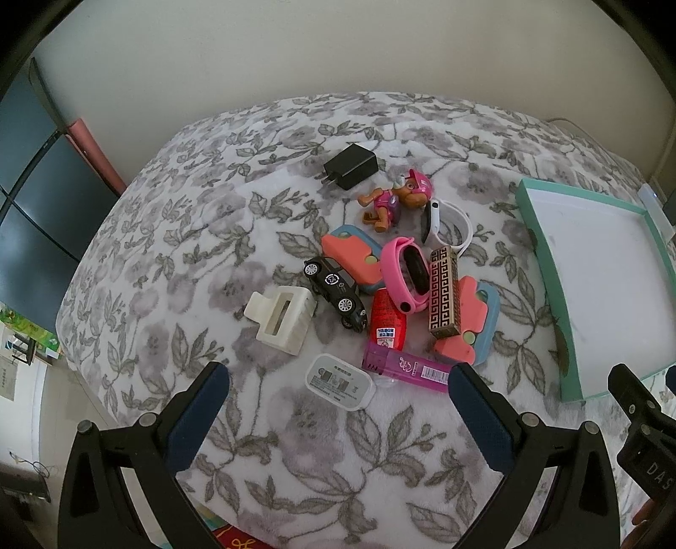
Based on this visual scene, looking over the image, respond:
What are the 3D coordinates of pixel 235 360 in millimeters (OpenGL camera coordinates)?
(-92, -64, -219)

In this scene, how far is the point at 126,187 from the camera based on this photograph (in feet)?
3.524

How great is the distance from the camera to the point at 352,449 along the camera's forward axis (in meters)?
0.169

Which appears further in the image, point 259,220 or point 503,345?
point 259,220

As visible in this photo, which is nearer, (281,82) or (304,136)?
(304,136)

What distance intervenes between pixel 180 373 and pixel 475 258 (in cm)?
31.5

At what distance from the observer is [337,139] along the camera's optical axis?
0.346 meters

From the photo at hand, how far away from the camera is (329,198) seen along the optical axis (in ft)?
0.940

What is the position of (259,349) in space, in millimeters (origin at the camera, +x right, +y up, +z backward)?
(-69, -53, -219)

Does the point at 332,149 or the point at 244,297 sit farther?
the point at 332,149

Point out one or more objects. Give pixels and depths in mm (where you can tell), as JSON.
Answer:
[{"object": "dark cabinet", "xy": [30, 169]}, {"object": "floral blanket", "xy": [211, 237], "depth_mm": 300}]

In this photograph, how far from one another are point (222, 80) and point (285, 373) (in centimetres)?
72.9

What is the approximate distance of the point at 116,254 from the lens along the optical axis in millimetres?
356

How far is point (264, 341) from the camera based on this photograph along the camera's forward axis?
197 millimetres

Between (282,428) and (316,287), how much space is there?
12.0cm

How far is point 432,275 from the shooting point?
0.200 m

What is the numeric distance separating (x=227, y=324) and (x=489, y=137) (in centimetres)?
43.7

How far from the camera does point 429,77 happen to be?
36.4 centimetres
